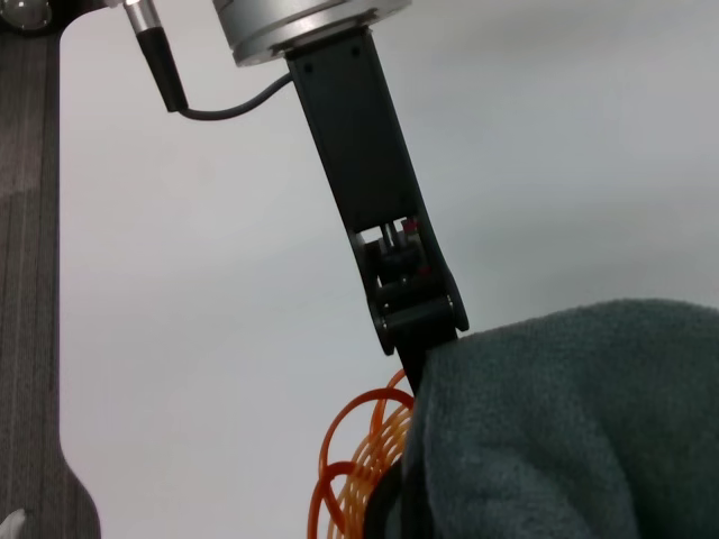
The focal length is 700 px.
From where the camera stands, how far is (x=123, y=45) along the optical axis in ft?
1.515

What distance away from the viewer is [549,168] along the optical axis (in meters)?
0.381

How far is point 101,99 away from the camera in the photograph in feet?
1.472

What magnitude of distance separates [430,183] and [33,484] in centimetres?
103.9

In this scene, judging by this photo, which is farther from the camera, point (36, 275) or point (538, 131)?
point (36, 275)

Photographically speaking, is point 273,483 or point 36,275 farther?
point 36,275

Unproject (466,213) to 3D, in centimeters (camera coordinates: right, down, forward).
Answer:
(6.9, -2.7, 38.0)

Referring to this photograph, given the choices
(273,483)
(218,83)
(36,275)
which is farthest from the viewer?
(36,275)

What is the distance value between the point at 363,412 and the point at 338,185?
0.205 m

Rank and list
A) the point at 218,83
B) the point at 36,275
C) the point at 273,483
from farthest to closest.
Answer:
the point at 36,275
the point at 218,83
the point at 273,483

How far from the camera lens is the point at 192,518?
352mm

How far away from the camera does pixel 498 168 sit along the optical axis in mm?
386

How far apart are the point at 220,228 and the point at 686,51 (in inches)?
10.94

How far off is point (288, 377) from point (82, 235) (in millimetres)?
154

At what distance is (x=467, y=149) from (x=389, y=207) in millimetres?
234

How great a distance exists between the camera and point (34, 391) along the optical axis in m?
1.217

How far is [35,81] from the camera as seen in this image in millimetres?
1447

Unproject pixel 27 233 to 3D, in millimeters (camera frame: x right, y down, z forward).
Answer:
(-591, -57, 1329)

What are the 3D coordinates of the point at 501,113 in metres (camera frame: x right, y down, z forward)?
(0.091, -0.085, 0.396)

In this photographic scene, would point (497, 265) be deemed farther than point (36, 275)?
No

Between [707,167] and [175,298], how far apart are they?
292 millimetres

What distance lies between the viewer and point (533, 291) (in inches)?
14.10

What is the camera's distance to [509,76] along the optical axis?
0.403 metres
